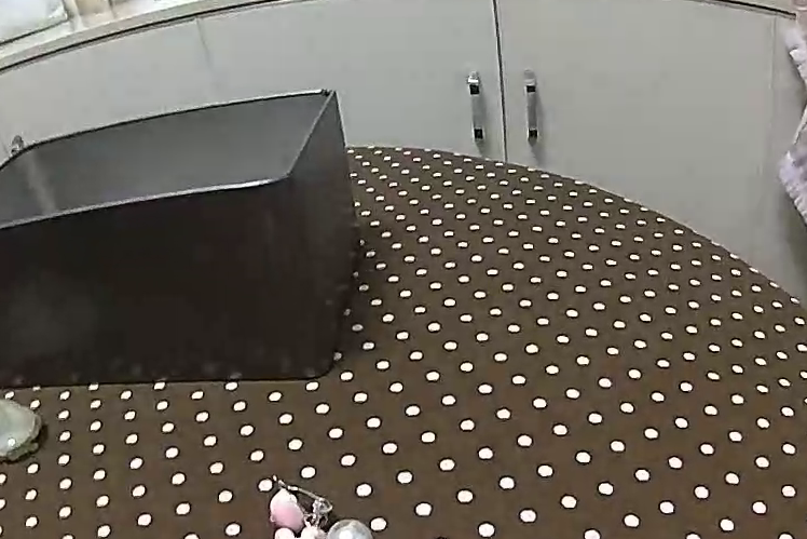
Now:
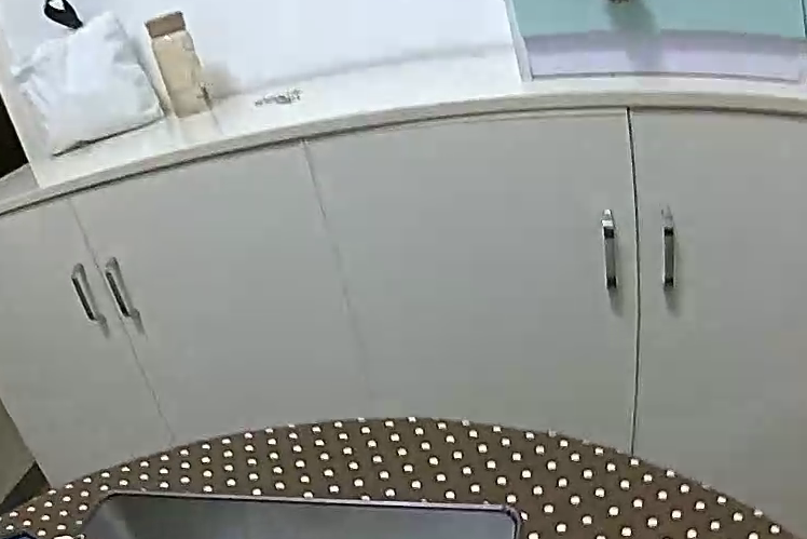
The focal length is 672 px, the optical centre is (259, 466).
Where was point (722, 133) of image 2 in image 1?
[580, 3]
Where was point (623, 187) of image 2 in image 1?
[487, 50]
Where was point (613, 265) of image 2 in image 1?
[479, 117]
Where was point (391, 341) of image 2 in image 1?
hidden
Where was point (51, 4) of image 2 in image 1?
out of view
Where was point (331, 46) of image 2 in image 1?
out of view
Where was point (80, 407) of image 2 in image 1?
out of view
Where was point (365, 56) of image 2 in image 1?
out of view
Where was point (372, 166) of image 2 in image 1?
[258, 37]
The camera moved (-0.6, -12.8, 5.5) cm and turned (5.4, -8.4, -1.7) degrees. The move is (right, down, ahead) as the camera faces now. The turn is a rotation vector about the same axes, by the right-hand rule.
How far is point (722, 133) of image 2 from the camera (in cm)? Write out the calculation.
In image 1: (580, 3)
Lens distortion: too large to triangulate
Estimated depth: about 50.8 cm
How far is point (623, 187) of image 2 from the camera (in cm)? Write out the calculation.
In image 1: (487, 50)
Lens distortion: too large to triangulate
Estimated depth: about 60.1 cm
